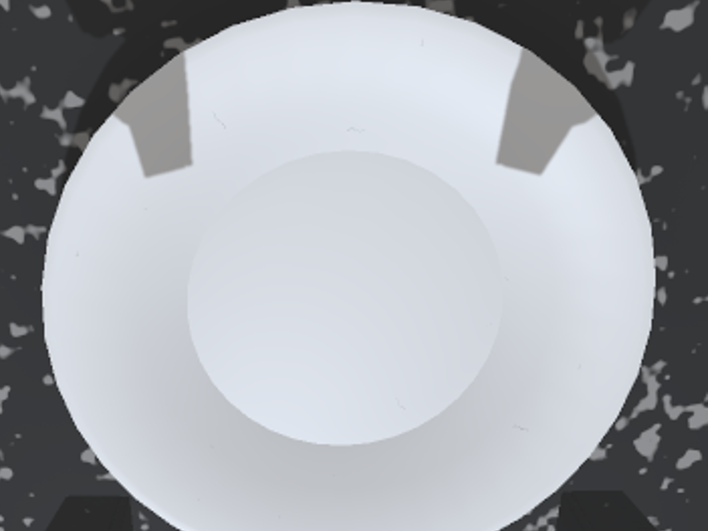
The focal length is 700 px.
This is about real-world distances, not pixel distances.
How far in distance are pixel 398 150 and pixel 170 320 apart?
0.076 metres

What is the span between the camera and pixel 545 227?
18.3 cm

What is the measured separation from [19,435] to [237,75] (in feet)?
0.415

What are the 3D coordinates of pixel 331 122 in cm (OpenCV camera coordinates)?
(-0.6, -3.5, 17.2)

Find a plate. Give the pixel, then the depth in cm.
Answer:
[347, 287], 19.0 cm

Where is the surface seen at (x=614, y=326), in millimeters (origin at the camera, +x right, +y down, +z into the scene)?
(68, 16, 187)

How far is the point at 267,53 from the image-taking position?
0.516 ft

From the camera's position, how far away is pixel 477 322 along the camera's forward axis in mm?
197

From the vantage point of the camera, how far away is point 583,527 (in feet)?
0.347

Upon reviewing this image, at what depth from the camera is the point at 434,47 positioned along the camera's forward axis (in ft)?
0.525

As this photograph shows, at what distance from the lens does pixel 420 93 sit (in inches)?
6.61

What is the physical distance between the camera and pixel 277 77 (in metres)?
0.162

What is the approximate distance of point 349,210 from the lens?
0.184 m
